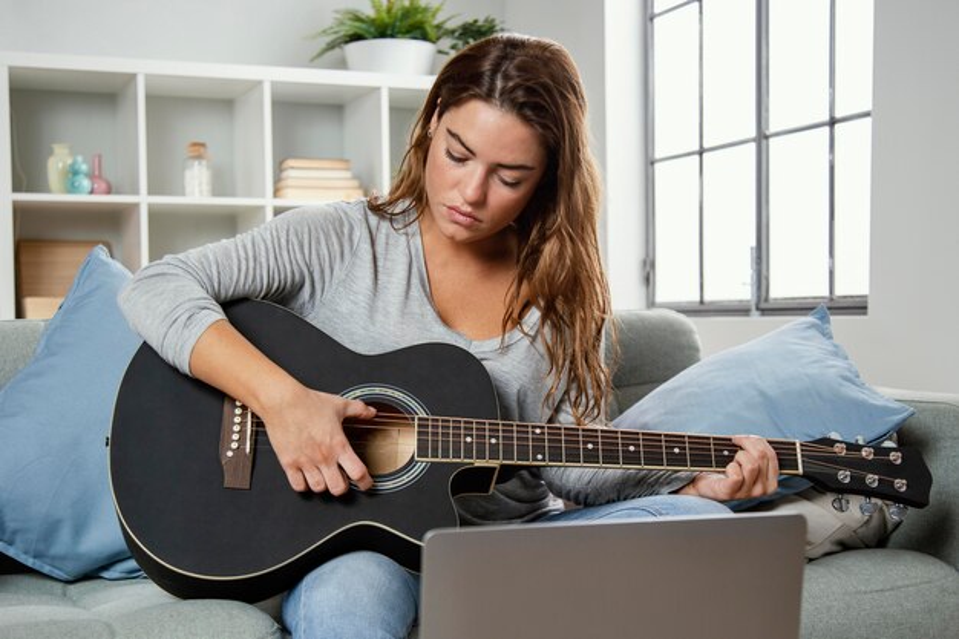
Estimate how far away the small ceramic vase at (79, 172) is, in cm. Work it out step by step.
Opposite edges: (79, 154), (79, 194)
Physical size ~ 13.5 cm
Apparent size = 194 - 154 = 40 px
Focal length ~ 1110 px
Depth = focal length * physical size / apparent size = 1110 * 13.5 / 40 = 374.6 cm
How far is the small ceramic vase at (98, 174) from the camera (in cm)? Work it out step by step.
Opposite edges: (99, 153), (101, 195)
Physical size ~ 14.5 cm
Apparent size = sqrt((101 - 99)**2 + (195 - 153)**2) = 42 px
Depth = focal length * physical size / apparent size = 1110 * 14.5 / 42 = 383.2 cm
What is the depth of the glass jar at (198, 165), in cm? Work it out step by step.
Opposite edges: (198, 141), (198, 197)
Physical size ~ 20.0 cm
Apparent size = 197 - 141 = 56 px
Depth = focal length * physical size / apparent size = 1110 * 20.0 / 56 = 396.4 cm
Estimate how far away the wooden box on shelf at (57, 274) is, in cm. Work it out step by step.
Opposite edges: (15, 250), (110, 250)
Physical size ~ 33.0 cm
Apparent size = 110 - 15 = 95 px
Depth = focal length * physical size / apparent size = 1110 * 33.0 / 95 = 385.6 cm
